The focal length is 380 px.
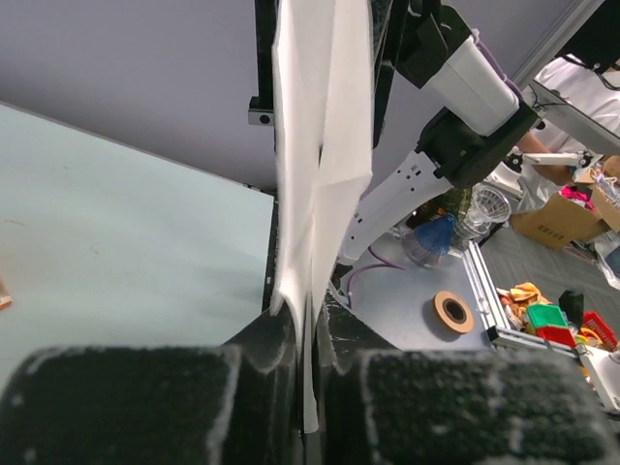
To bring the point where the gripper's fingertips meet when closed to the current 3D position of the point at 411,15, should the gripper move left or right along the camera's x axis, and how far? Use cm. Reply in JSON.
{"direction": "right", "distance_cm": 7.0}

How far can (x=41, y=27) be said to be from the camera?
2.136 feet

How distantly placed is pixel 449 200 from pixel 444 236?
10.0 cm

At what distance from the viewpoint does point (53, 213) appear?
0.589 m

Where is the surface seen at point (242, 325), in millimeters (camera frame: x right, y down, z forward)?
(-113, 144, 607)

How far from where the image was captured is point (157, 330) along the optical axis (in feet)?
1.779

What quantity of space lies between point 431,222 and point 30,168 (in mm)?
811

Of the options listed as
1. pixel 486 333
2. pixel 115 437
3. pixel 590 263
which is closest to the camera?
pixel 115 437

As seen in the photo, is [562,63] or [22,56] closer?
[22,56]

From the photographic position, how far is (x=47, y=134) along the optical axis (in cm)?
68.4

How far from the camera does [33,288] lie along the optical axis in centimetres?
50.6

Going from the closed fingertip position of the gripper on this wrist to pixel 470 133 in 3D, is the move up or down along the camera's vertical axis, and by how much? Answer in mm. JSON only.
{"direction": "up", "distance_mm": 144}

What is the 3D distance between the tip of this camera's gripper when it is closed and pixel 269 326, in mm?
59

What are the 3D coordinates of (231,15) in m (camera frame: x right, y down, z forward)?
(-0.141, -0.377, 0.641)

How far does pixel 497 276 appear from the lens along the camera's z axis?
102.28 inches

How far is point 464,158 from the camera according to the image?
470 mm

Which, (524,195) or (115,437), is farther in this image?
(524,195)

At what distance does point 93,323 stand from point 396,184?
1.493 ft

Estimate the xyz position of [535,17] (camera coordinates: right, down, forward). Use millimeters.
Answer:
(386, -378, 651)

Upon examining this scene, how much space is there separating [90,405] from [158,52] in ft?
2.568

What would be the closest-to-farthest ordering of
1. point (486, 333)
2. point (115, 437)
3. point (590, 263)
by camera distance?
1. point (115, 437)
2. point (486, 333)
3. point (590, 263)

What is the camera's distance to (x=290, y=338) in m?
0.085

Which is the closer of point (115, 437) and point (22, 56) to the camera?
point (115, 437)

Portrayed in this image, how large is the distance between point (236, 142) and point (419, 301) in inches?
20.69

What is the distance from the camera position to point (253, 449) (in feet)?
0.132

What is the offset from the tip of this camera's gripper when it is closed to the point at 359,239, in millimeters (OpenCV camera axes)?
(70, -11, 407)

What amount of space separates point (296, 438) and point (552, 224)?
3652 millimetres
